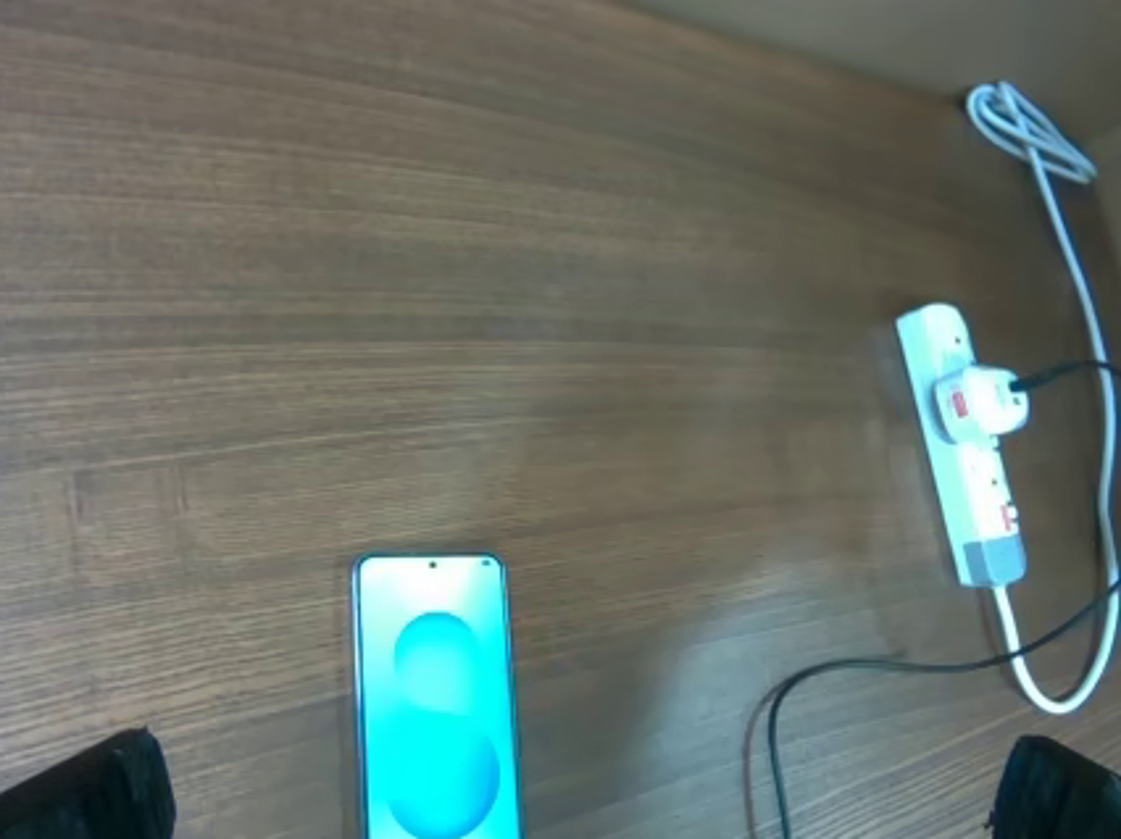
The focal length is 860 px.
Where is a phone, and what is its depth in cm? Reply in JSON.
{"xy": [432, 640], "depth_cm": 36.7}
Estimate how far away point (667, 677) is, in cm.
44.0
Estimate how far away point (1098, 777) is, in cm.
8.0
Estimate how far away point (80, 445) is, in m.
0.32
